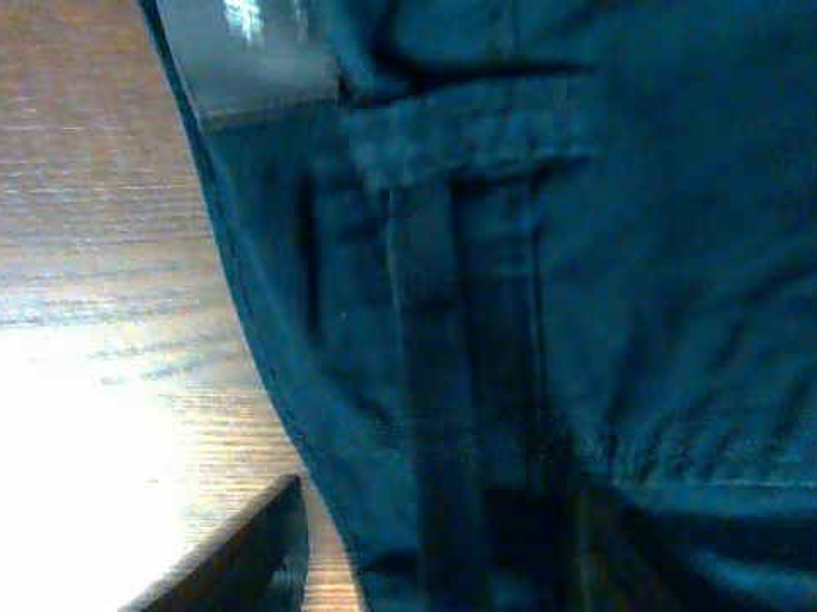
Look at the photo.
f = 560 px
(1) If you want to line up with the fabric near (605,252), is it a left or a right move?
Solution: Easy: right.
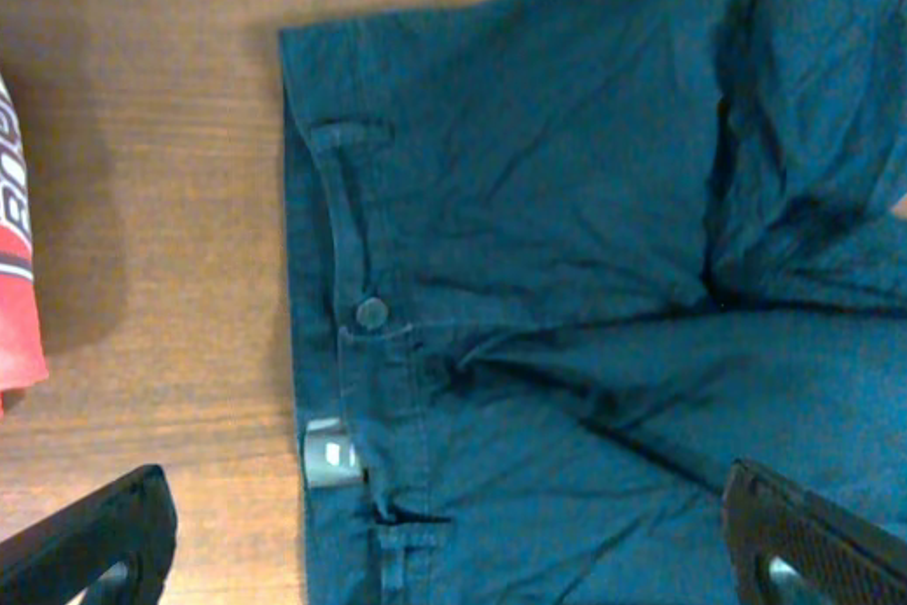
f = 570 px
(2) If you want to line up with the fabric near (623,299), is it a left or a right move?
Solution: Easy: right.
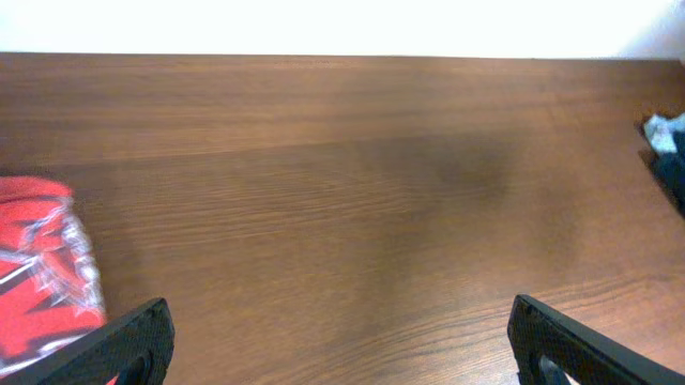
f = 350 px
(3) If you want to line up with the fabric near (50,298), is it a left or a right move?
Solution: Easy: left.
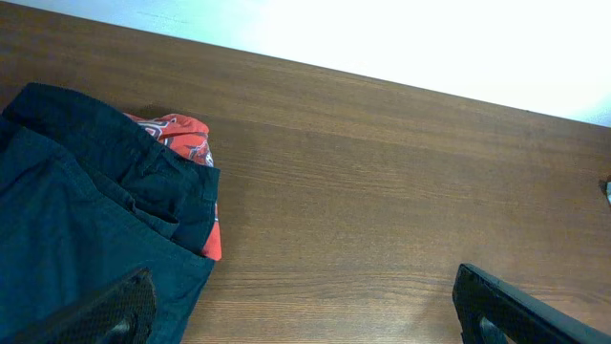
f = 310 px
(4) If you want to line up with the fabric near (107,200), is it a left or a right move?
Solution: Easy: left.
